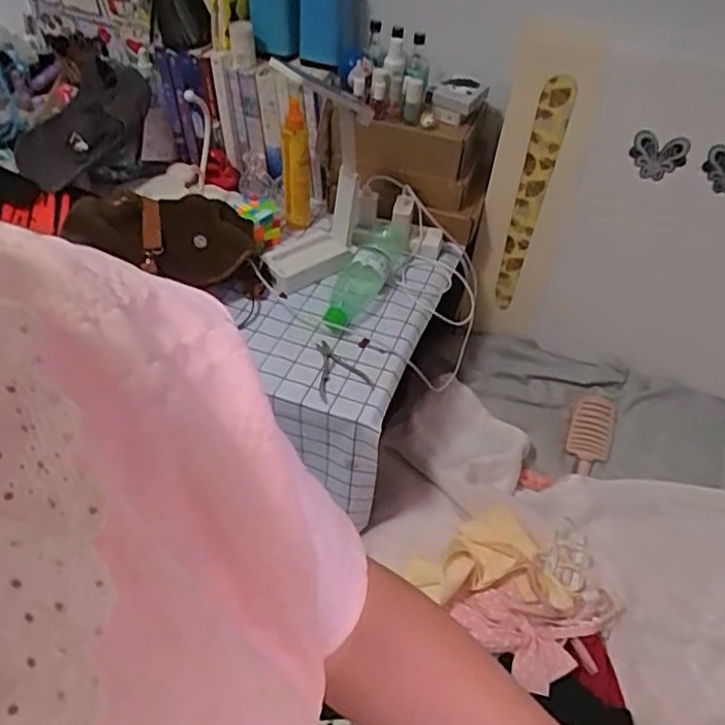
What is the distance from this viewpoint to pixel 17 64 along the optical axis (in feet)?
4.00

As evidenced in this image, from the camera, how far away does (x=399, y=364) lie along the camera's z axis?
2.942ft

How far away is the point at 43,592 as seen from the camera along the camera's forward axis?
155mm

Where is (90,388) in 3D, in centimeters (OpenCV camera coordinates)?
(-8.0, 0.8, 19.2)

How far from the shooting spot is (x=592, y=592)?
3.013 ft

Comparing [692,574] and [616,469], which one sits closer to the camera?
[692,574]

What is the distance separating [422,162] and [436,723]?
2.857 ft

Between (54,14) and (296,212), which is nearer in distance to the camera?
(296,212)

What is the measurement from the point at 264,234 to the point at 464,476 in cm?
49.8

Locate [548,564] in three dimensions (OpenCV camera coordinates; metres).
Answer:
(0.268, 0.290, 0.937)

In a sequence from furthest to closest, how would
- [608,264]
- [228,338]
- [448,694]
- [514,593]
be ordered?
[608,264] > [514,593] > [448,694] > [228,338]

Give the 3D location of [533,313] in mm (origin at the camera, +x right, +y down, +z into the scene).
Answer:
(414, -119, 1579)

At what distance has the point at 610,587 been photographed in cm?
93.0

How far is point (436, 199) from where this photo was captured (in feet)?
3.58

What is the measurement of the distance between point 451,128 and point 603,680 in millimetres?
815

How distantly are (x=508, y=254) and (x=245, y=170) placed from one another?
1.573ft

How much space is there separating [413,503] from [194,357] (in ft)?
2.79

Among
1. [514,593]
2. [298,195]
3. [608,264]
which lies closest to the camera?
[514,593]

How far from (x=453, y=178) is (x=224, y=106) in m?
0.40

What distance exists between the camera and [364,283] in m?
0.99

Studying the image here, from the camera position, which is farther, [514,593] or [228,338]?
[514,593]

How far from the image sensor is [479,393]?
115.2 cm

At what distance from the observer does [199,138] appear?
1092 millimetres
